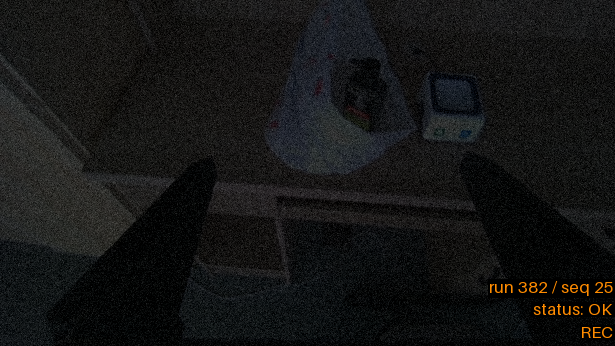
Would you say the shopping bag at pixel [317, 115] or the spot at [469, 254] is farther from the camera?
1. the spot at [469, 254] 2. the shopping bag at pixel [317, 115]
1. the spot at [469, 254]
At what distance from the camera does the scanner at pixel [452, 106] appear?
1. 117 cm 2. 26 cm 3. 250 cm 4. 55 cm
4. 55 cm
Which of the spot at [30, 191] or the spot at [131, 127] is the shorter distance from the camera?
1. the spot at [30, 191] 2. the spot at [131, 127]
2. the spot at [131, 127]
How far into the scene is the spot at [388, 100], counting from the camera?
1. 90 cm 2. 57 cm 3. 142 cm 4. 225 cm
2. 57 cm
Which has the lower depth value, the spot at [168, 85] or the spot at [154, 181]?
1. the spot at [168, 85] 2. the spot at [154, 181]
2. the spot at [154, 181]
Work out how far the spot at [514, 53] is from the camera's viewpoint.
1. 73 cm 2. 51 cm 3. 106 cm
1. 73 cm
